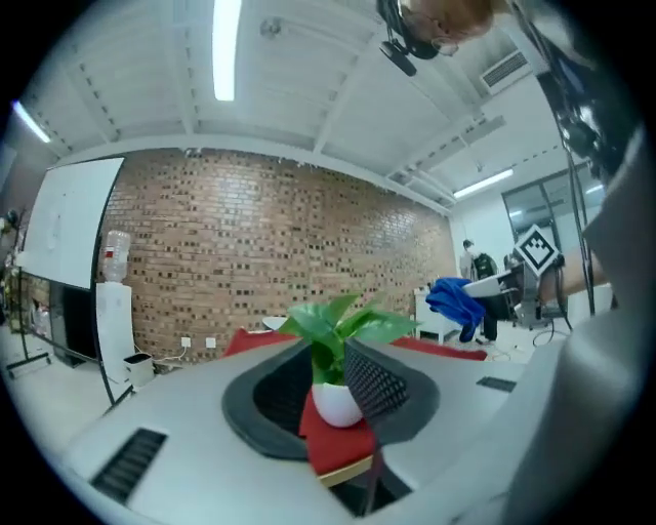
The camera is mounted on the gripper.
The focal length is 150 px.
distance camera the spot at (220, 177) 1.80 m
How far back from the lens is the spot at (232, 286)? 1.69 m
Distance from the spot at (199, 175) to the spot at (189, 286)? 1.54 m
Depth reading at the spot at (200, 176)? 1.68 m
Please report the distance between the lens and the spot at (190, 289). 1.48 m
